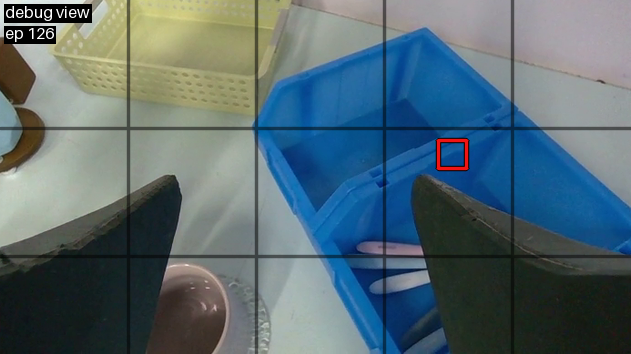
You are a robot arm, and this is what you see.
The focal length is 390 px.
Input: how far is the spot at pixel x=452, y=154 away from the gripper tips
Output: 258mm
